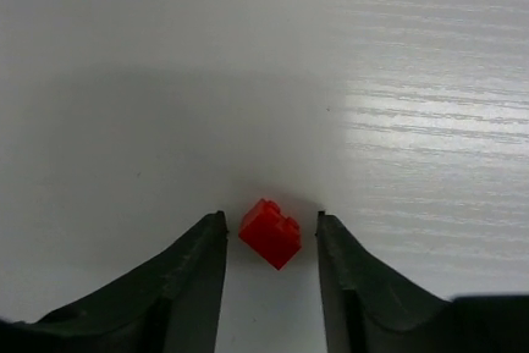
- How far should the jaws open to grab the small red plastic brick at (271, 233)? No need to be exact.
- 2 cm
